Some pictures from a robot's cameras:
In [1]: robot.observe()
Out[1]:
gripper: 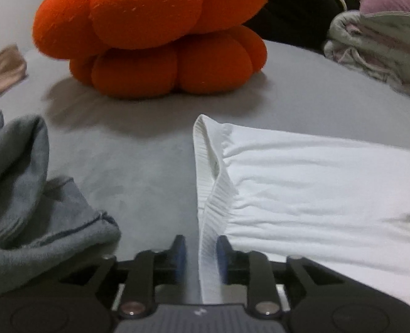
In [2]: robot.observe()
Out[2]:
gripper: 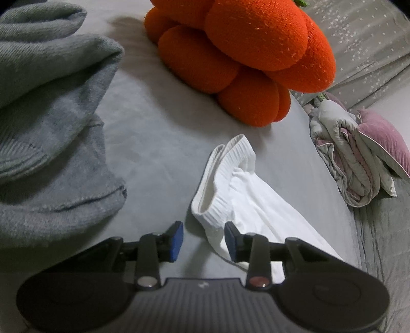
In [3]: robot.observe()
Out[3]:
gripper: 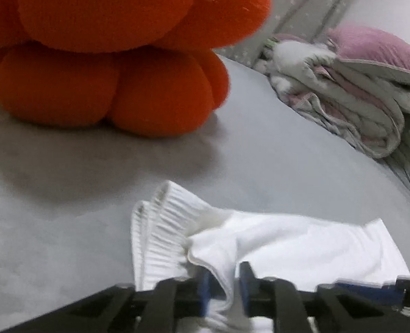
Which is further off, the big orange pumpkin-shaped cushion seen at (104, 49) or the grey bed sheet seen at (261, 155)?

The grey bed sheet

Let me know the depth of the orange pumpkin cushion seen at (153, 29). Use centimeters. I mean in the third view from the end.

19.7 cm

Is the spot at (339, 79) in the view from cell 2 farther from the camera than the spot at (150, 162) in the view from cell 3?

Yes

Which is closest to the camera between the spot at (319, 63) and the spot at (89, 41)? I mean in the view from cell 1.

The spot at (89, 41)

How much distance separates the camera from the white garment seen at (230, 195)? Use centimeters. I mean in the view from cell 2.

18.6 cm

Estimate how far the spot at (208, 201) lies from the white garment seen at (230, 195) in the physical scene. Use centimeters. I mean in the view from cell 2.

3.0 cm

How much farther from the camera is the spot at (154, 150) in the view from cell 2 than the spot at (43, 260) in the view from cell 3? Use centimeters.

5.9 cm

